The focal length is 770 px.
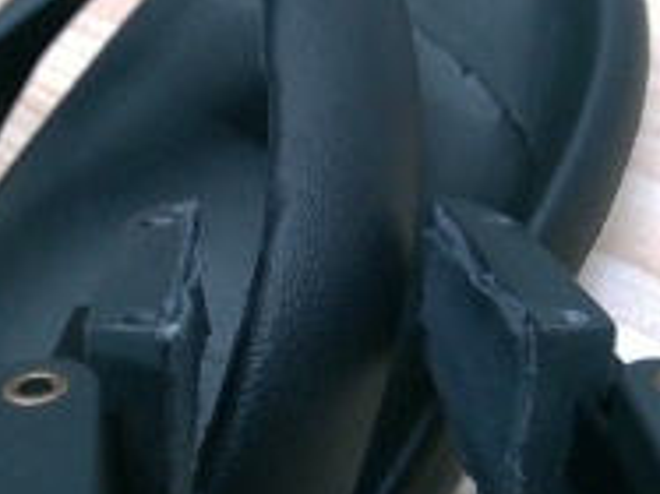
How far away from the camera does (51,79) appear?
0.199 metres

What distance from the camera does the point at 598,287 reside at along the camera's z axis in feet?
0.492

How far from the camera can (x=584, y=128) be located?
136 mm

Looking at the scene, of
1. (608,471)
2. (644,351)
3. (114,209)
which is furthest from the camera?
(114,209)

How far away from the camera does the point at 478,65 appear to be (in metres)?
0.160

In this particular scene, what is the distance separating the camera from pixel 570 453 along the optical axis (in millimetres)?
76

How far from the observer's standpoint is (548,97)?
148 mm

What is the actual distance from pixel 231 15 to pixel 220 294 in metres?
0.075

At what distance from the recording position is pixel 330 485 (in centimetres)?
8.5

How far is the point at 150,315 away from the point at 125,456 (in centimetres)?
1.4

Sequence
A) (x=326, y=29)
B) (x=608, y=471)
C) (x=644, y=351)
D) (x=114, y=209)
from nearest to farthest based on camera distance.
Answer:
(x=608, y=471) → (x=326, y=29) → (x=644, y=351) → (x=114, y=209)

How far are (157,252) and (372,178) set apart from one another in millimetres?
27

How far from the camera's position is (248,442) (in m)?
0.078

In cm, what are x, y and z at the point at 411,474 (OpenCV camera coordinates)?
(1.0, 2.9, 10.0)

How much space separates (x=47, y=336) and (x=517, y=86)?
0.354 ft

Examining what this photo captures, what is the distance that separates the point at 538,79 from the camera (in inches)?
6.00

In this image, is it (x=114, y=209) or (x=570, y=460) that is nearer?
(x=570, y=460)

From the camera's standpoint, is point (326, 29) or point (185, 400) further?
point (326, 29)

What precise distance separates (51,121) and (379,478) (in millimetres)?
127

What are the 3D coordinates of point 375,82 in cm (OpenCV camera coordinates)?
(0.5, -2.0, 9.6)

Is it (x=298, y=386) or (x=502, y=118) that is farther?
(x=502, y=118)

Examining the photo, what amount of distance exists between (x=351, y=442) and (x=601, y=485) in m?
0.026

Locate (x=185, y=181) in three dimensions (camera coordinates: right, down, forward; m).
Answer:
(-0.033, -0.015, 0.168)
